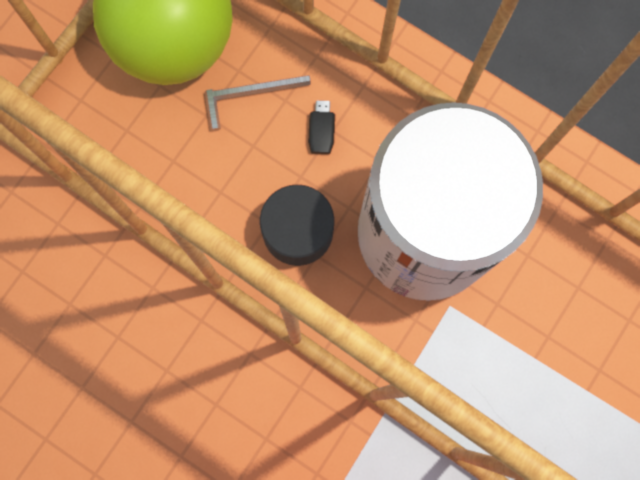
From where this photo was taken, how far away is pixel column 474, row 334?
Around 0.466 meters.
Tell me the distance from the camera to pixel column 356, row 241.
Around 0.476 meters.
I wonder if pixel column 439, row 254 is further away from the camera than the hex key at column 247, row 90. (yes/no)
No.
Distance of the can at column 447, row 200 from the lens?
Around 0.367 meters.
Need depth of the cylinder at column 297, row 224 from the camera.
Around 0.448 meters.
Which is the more distant of pixel column 433, row 243 and the plug at column 321, row 129?
The plug at column 321, row 129.
